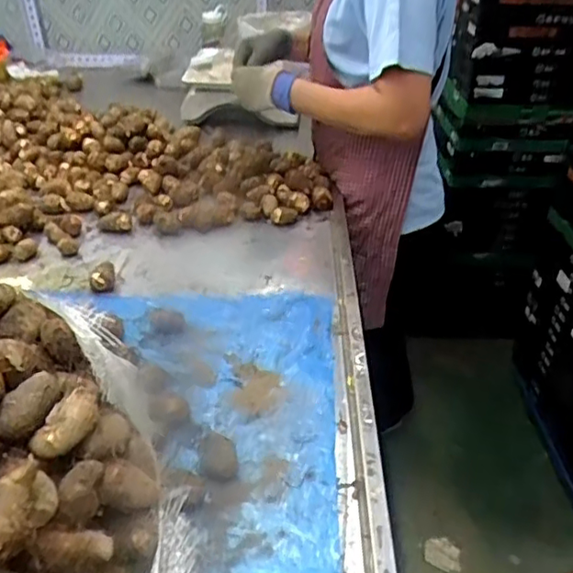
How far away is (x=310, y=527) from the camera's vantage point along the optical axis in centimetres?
61.7

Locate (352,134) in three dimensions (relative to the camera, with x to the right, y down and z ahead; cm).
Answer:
(11.1, -25.6, 102.3)

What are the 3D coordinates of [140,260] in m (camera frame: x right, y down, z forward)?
(-0.251, -0.045, 1.040)

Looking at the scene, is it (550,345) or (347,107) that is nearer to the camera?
(347,107)

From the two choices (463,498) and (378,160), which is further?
(463,498)

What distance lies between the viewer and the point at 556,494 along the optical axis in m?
1.590

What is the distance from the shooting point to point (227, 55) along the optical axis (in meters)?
1.464

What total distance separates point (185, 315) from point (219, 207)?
0.295 meters

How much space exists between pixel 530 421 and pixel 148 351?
4.142 feet

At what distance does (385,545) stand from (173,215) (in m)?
0.692

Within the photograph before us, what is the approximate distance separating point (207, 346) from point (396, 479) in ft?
3.242

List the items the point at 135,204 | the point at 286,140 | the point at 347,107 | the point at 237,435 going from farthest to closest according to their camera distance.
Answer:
the point at 286,140 > the point at 135,204 > the point at 347,107 > the point at 237,435

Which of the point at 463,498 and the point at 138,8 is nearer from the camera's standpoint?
the point at 463,498

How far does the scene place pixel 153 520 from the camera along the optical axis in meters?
0.506

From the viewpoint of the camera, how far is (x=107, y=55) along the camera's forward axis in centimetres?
185.0

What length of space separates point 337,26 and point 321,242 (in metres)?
0.353

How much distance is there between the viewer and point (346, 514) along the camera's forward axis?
0.630 m

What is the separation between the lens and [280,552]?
59.5cm

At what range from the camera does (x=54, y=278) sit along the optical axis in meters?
0.982

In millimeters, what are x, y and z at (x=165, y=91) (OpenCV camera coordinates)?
(-326, -526, 1638)

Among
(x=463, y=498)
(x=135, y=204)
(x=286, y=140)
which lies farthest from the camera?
(x=463, y=498)

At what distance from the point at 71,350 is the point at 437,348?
1.511 metres

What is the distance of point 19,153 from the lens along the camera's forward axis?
125.0cm
